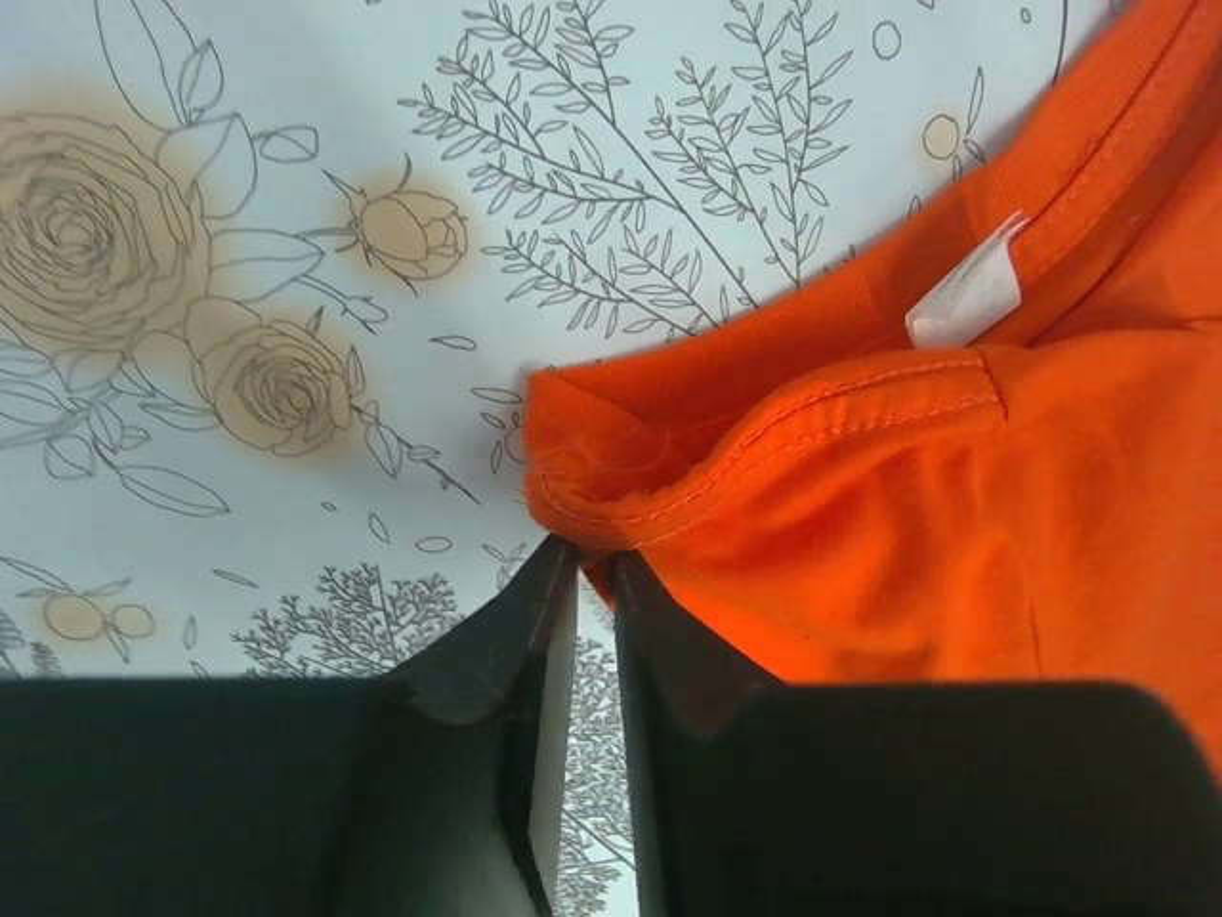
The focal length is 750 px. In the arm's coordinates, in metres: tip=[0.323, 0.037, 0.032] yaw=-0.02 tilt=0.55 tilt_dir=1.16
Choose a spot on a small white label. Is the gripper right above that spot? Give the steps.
Small white label: at (978, 295)
Going straight down, the gripper lands at: (588, 555)
Gap right in the image ≈ 0.084 m
Gap up in the image ≈ 0.048 m
Image right, in the arm's axes = (cos(yaw), sin(yaw)) = (cos(-0.02), sin(-0.02)) = (1.000, -0.020)
Image up, in the arm's axes = (-sin(yaw), cos(yaw)) = (0.020, 1.000)
Move = gap right · image right + gap up · image up = 0.084 · (1.000, -0.020) + 0.048 · (0.020, 1.000) = (0.085, 0.046) m
Target = tip + move = (0.323, 0.037) + (0.085, 0.046) = (0.408, 0.083) m
Distance to move = √(0.085² + 0.046²) = 0.097 m
Lined up (within 0.02 m)? 0.097 ≥ 0.02, so no
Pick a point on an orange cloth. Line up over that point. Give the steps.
Orange cloth: at (871, 507)
Going straight down, the gripper lands at: (588, 555)
Gap right in the image ≈ 0.063 m
Gap up in the image ≈ 0.004 m
Image right, in the arm's axes = (cos(yaw), sin(yaw)) = (cos(-0.02), sin(-0.02)) = (1.000, -0.020)
Image up, in the arm's axes = (-sin(yaw), cos(yaw)) = (0.020, 1.000)
Move = gap right · image right + gap up · image up = 0.063 · (1.000, -0.020) + 0.004 · (0.020, 1.000) = (0.063, 0.003) m
Target = tip + move = (0.323, 0.037) + (0.063, 0.003) = (0.386, 0.040) m
Distance to move = √(0.063² + 0.003²) = 0.063 m
Lined up to begin with (within 0.02 m)? 0.063 ≥ 0.02, so no
